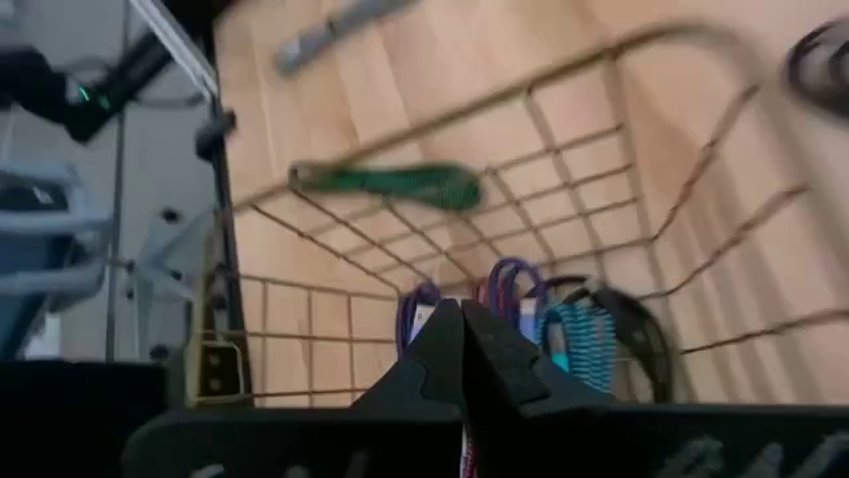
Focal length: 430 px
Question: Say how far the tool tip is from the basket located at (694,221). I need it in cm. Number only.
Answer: 16.7

